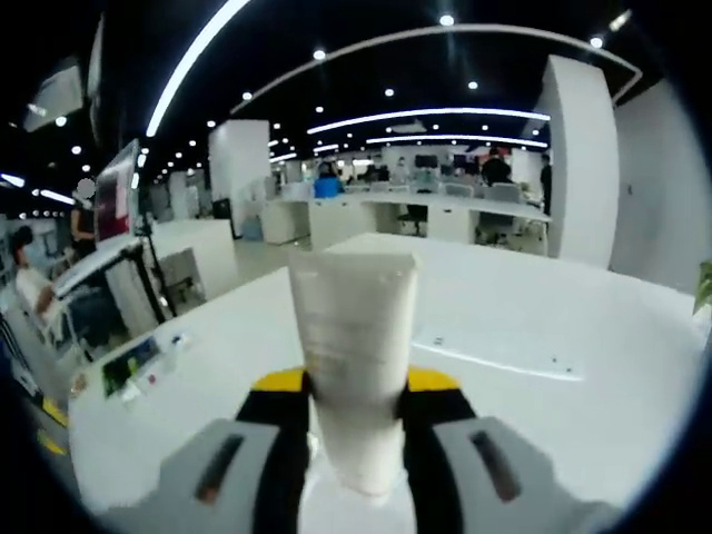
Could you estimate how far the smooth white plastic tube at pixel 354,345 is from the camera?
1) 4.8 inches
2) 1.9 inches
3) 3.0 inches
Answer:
3
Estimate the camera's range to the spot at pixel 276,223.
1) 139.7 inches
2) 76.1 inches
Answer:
1
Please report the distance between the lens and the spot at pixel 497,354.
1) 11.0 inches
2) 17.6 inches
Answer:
1
